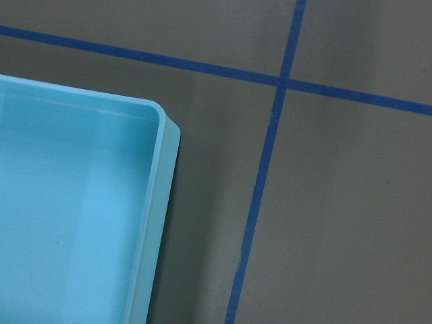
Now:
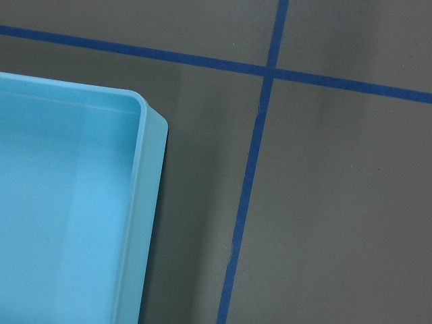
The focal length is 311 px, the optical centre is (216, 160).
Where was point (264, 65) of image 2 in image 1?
[278, 75]
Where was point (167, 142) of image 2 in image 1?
[178, 148]
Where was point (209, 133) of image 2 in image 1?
[221, 141]
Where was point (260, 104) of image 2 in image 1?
[272, 114]
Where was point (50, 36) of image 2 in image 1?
[65, 40]
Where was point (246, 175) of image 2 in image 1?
[256, 184]
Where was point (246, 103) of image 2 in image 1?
[258, 112]
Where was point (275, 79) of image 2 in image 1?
[287, 90]
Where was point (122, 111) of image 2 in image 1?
[135, 117]
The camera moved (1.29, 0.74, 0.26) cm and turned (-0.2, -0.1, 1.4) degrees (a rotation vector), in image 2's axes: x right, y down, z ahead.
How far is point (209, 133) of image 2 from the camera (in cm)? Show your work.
Same point in image 1: (221, 141)
Lens distortion: small
With the camera's turn undone = (221, 141) rotated by (0.2, 0.1, -1.4) degrees = (221, 140)
Parallax in x = 221 - 209 = 12 px
Pixels from centre = 221 - 216 = 5 px
Depth = (focal length * move right - pixels from centre * move ahead) / parallax = (311 * 1.29 - 5 * 0.26) / 12 = (401.19 - 1.3) / 12 = 399.89 / 12 = 33.3 cm
